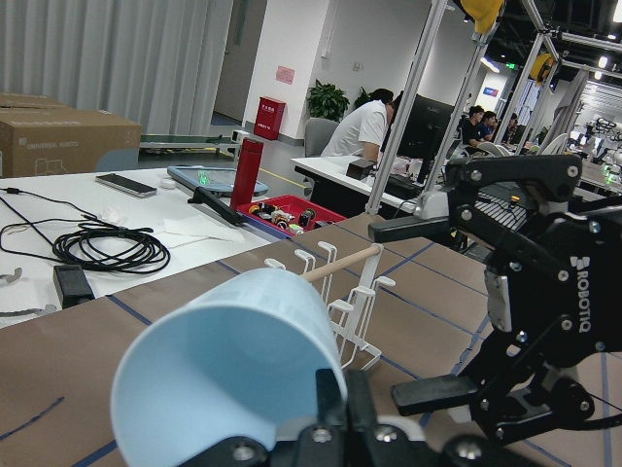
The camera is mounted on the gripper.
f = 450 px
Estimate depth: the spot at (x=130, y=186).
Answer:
Close to 131.6 centimetres.
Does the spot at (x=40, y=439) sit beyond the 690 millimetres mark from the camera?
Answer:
no
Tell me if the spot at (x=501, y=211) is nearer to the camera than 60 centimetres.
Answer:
yes
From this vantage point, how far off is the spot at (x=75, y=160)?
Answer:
About 282.7 centimetres.
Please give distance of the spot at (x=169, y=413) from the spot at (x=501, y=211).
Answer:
Looks like 19.3 centimetres.
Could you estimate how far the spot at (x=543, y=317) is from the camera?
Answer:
22.6 centimetres, roughly.
